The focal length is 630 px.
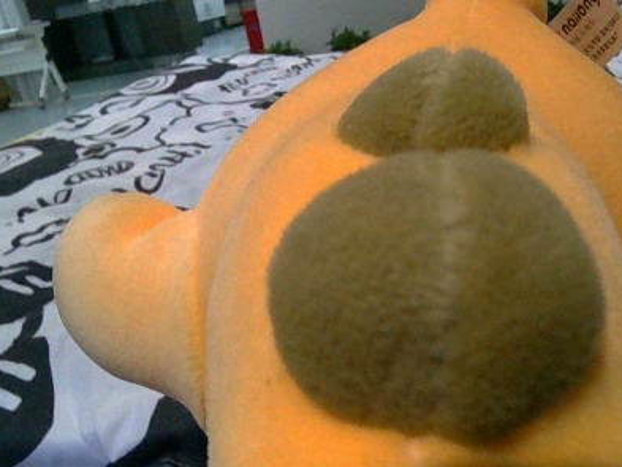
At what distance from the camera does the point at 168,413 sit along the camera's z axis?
1.007 ft

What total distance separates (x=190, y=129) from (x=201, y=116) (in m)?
0.060

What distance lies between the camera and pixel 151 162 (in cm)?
78.9

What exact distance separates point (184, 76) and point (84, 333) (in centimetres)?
130.4

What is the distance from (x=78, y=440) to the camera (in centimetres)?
31.3

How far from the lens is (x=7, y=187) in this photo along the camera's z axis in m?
0.805

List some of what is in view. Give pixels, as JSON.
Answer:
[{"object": "orange-yellow plush toy", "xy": [447, 282]}]

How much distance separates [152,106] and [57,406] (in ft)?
2.820

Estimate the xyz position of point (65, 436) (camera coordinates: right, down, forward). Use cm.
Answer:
(-12.2, 10.1, 31.6)

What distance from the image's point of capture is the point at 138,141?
0.912 metres

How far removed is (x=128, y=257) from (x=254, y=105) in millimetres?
873

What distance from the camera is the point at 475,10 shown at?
0.156 metres

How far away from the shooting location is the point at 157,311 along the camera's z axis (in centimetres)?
13.3

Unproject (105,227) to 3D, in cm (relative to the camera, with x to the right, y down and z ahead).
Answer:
(-5.1, -0.1, 16.2)

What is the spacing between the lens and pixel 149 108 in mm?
1104
